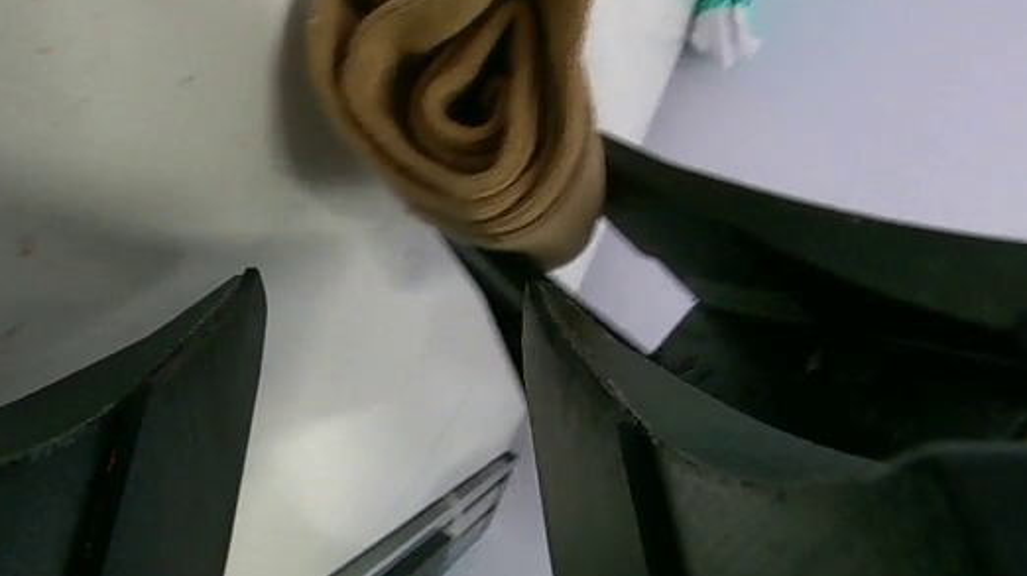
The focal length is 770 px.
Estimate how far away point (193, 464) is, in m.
0.10
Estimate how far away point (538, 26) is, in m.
0.14
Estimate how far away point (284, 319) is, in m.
0.19
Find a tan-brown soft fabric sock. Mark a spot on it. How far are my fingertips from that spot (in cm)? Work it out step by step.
Where the fingertips would meet: at (391, 293), depth ≈ 14.9 cm
Tan-brown soft fabric sock: at (449, 69), depth ≈ 13.9 cm
Ahead = object depth - fingertip depth = 13.9 - 14.9 = -1.0 cm
Right of the fingertips ≈ 1.1 cm
Down from the fingertips ≈ -4.1 cm
Distance = √(ahead² + right² + down²) = √((-1.0)² + 1.1² + (-4.1)²) = 4.4 cm
